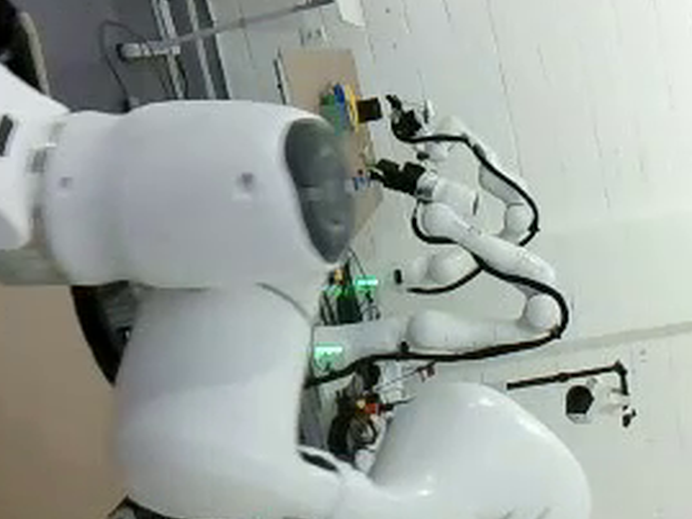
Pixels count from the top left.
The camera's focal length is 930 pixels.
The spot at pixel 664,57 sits three hundred thirty-eight centimetres from the camera.
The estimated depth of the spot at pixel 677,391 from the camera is three hundred sixty-two centimetres.
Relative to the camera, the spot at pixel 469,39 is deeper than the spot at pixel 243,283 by three hundred seven centimetres.
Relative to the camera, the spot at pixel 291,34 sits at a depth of three hundred seventy centimetres.
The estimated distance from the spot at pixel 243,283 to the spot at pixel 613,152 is three hundred twenty-five centimetres.
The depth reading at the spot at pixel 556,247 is three hundred sixty-one centimetres.
